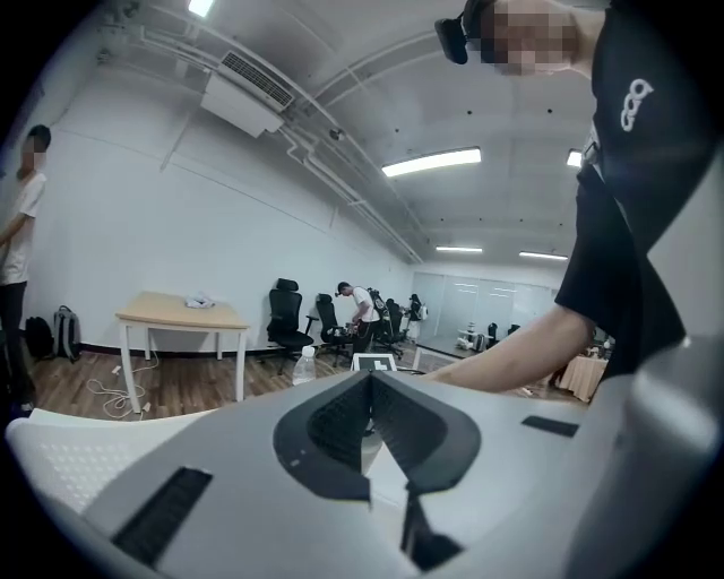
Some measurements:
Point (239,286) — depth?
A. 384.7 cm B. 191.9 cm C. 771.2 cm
B
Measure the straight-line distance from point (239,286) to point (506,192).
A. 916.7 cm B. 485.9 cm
B
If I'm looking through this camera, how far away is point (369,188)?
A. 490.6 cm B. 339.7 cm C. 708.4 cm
B
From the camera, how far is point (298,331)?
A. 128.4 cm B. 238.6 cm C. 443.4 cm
B
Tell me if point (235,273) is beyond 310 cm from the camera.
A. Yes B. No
B
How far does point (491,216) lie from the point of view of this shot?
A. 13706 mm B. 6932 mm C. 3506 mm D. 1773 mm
C
